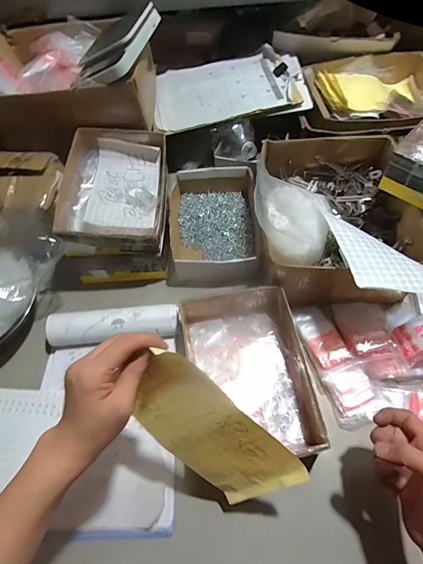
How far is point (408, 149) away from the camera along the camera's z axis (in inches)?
23.87

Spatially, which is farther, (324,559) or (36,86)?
(36,86)

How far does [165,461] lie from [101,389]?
0.24 m

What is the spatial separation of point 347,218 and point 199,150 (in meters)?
0.35

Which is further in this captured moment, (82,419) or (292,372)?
(292,372)

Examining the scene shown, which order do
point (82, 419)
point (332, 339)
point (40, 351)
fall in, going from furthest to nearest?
point (40, 351)
point (332, 339)
point (82, 419)

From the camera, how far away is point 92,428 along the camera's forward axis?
307mm

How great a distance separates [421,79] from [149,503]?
1.06 meters

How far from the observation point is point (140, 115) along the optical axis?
0.66m

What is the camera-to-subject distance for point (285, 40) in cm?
81.3

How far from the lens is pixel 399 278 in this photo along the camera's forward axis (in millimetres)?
473

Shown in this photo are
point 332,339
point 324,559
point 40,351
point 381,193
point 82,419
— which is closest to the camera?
point 82,419

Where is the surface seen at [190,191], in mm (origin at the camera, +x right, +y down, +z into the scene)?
(-48, -202, 758)

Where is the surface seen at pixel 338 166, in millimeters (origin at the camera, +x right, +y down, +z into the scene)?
(273, -248, 731)

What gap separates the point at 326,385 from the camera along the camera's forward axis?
532mm

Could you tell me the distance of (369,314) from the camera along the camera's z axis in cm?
59.2

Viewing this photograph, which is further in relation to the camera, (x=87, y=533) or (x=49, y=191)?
(x=49, y=191)

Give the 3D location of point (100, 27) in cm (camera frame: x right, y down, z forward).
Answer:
(-22.9, -52.8, 70.6)

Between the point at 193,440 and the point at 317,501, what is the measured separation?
211 millimetres

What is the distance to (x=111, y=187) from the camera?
65.3 cm

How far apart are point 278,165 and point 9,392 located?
0.66 m

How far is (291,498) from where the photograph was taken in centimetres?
46.7

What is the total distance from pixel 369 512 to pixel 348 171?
60.6cm
